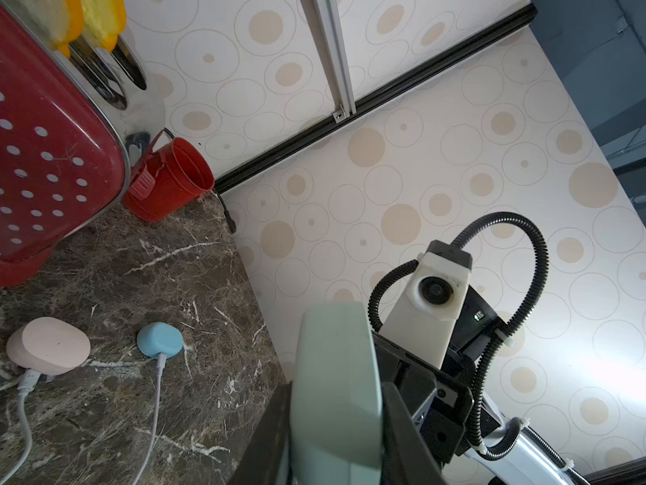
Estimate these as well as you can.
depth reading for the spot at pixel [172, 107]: 554 mm
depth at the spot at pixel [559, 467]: 334 mm
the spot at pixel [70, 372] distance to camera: 294 mm
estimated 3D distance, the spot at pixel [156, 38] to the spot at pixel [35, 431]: 485 mm
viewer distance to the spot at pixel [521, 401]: 639 mm
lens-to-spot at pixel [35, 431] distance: 253 mm
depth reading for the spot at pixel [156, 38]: 426 mm
